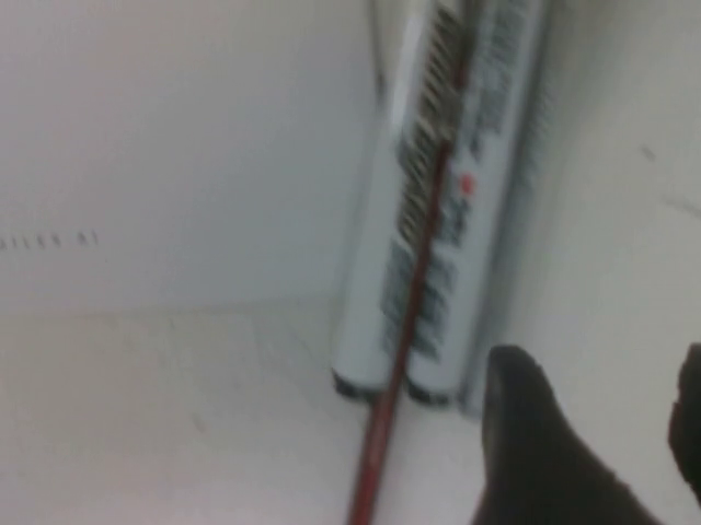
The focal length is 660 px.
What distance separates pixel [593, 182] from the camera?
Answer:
17.9 centimetres
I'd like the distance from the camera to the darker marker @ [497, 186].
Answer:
17.5 centimetres
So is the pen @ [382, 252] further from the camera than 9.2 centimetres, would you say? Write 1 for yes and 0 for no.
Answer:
1
